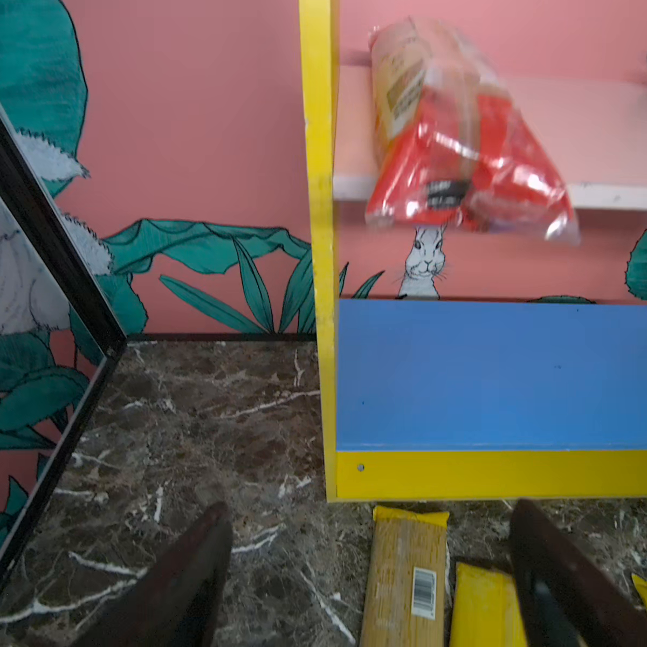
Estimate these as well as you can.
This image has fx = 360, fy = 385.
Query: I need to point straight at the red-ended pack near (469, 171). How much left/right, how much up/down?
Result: 3.7 centimetres to the right; 7.1 centimetres up.
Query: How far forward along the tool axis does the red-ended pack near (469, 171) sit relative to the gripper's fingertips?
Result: 7.9 centimetres.
